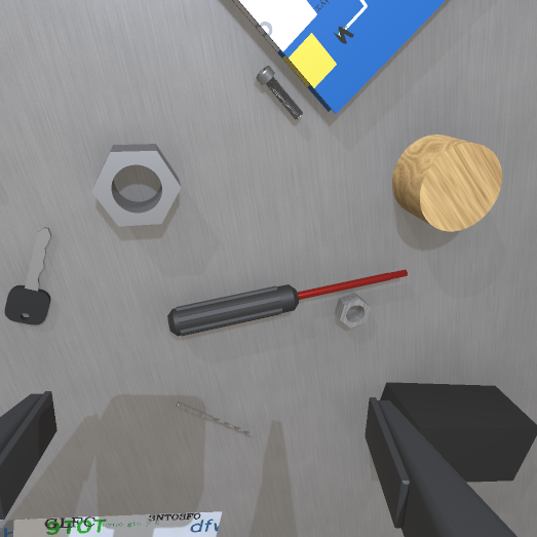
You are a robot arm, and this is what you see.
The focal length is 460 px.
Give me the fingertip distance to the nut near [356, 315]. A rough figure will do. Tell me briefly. 0.16 metres away.
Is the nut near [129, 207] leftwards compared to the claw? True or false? True
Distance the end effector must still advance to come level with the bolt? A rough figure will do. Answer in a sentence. It's 0.11 metres.
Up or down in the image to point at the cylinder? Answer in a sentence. Move up in the image.
